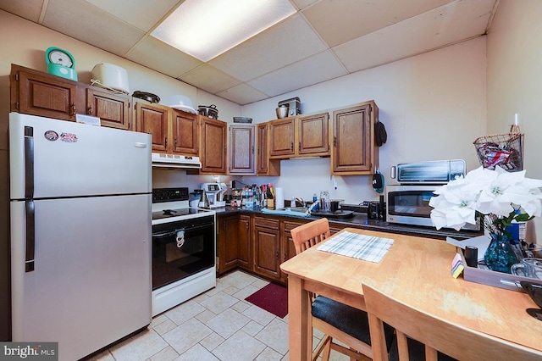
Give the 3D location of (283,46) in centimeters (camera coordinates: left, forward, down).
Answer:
(-12, 213, -135)

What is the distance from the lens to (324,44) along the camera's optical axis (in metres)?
2.11

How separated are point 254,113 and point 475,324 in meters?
3.53

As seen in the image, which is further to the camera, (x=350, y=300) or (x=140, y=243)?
(x=140, y=243)

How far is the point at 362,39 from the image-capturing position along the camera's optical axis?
204 cm

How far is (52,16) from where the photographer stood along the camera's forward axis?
1.78 m

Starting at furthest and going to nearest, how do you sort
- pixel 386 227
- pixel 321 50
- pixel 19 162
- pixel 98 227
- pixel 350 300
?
pixel 321 50 > pixel 386 227 > pixel 98 227 > pixel 19 162 > pixel 350 300

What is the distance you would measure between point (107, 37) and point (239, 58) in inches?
49.3

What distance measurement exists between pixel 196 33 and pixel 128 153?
127 centimetres

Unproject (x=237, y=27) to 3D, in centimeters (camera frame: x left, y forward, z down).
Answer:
(30, 188, -135)

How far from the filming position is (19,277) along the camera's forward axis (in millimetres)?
1266

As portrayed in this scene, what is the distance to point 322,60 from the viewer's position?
2396 mm

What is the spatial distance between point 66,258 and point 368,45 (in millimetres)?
3082

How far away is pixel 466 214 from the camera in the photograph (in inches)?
33.2

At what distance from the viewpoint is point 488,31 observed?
6.15ft

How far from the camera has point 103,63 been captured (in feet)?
7.12

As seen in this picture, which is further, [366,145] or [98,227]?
[366,145]

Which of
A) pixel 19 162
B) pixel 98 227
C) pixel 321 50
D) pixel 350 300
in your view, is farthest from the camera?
pixel 321 50

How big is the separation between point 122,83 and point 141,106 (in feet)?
0.80

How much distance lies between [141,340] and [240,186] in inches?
91.2

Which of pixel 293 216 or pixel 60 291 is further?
pixel 293 216

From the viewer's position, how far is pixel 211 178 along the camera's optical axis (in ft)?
10.6

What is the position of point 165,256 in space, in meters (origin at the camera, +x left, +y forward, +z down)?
(1.01, 2.04, 0.73)
